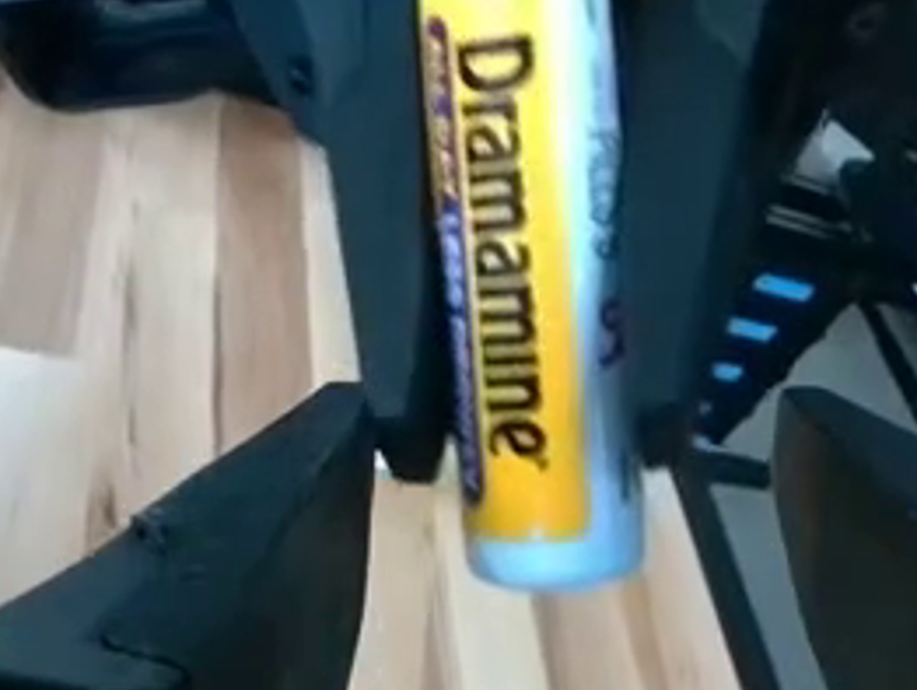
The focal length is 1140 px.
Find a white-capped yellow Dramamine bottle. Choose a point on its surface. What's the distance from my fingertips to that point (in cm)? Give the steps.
Where the fingertips would meet: pixel (599, 443), depth: about 11.0 cm
White-capped yellow Dramamine bottle: pixel (512, 180), depth: about 10.7 cm
Ahead = object depth - fingertip depth = 10.7 - 11.0 = -0.3 cm
Right of the fingertips: about -0.8 cm
Down from the fingertips: about -2.5 cm
Straight-line distance = sqrt(ahead^2 + right^2 + down^2) = sqrt((-0.3)^2 + (-0.8)^2 + (-2.5)^2) = 2.6 cm
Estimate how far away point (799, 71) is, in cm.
13.1
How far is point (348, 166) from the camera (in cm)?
12.0
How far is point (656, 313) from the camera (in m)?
0.107
